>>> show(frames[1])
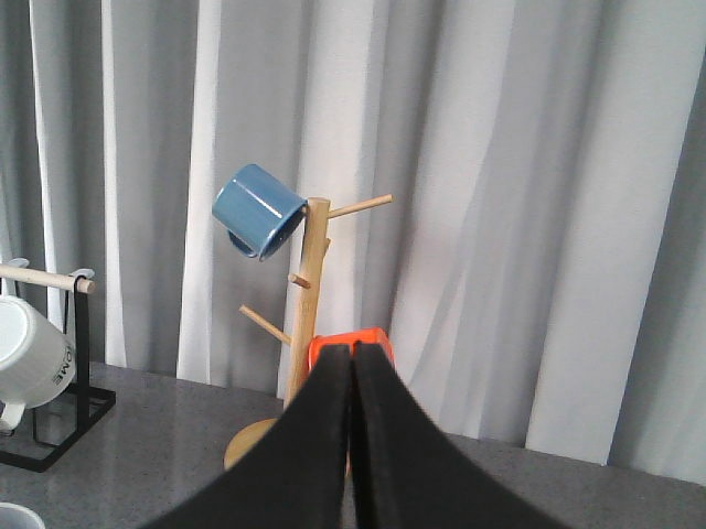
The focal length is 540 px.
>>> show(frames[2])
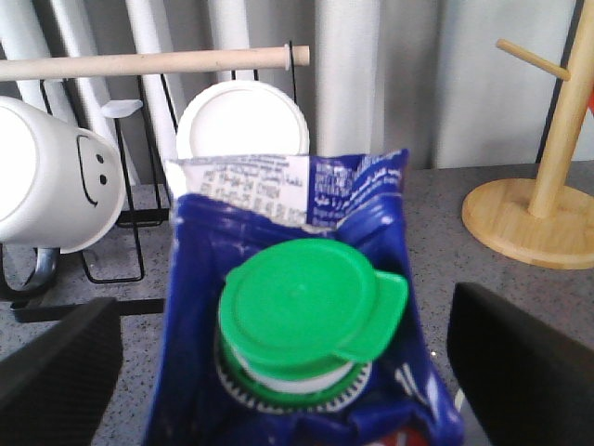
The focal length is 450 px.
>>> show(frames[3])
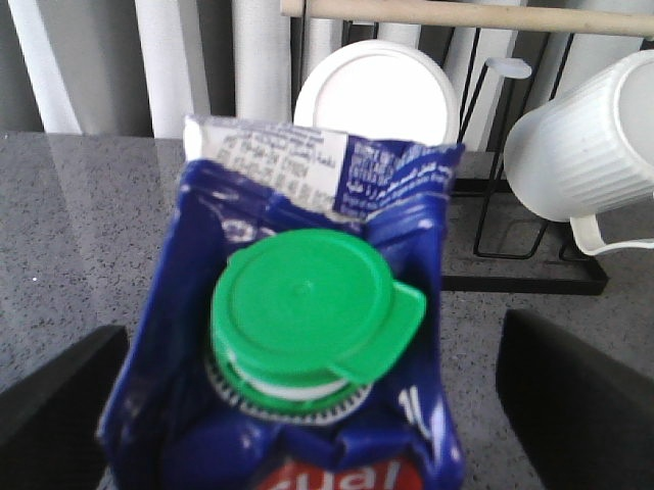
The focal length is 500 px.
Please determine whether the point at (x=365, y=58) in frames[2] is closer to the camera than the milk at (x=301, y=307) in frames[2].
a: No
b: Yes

a

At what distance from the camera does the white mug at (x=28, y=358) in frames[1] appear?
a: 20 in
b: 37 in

a

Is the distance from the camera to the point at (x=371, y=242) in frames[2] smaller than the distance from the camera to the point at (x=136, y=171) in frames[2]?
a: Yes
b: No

a

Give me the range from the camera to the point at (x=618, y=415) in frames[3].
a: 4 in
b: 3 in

b

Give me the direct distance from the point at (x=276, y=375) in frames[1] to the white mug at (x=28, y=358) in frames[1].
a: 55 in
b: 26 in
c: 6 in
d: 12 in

d

